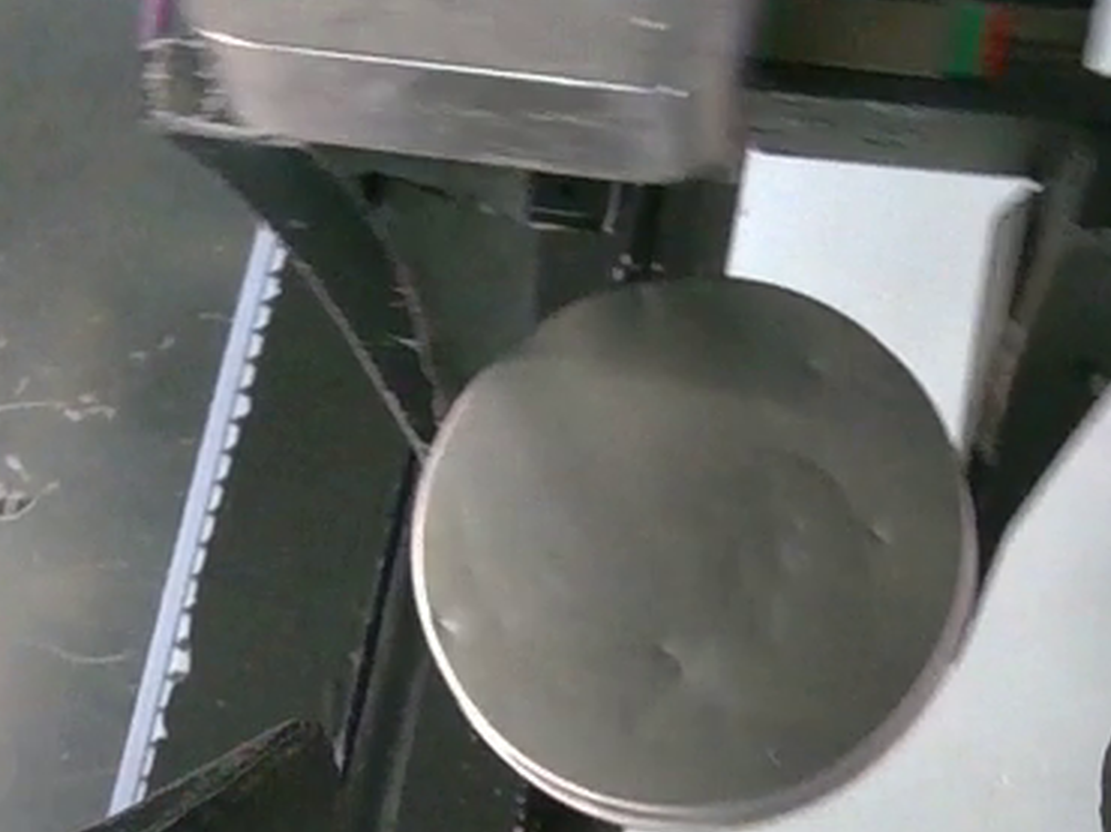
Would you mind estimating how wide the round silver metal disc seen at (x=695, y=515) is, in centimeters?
8.0 centimeters.
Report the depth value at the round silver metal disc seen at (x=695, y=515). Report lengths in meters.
0.189 meters.
